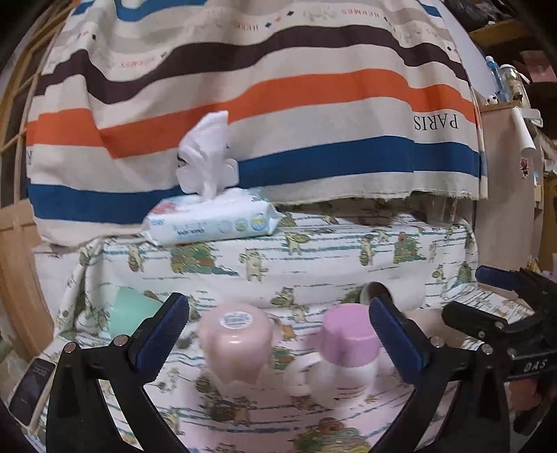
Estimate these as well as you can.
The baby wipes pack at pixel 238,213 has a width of 6.3 cm.
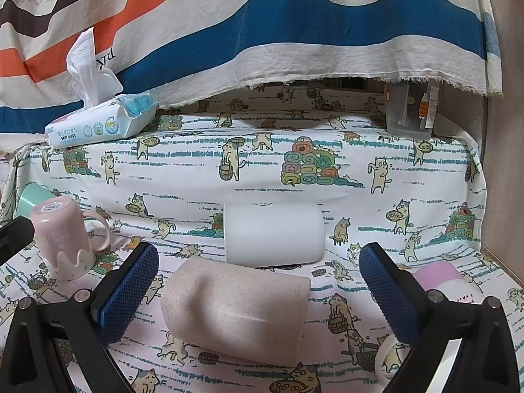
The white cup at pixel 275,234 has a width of 7.2 cm.
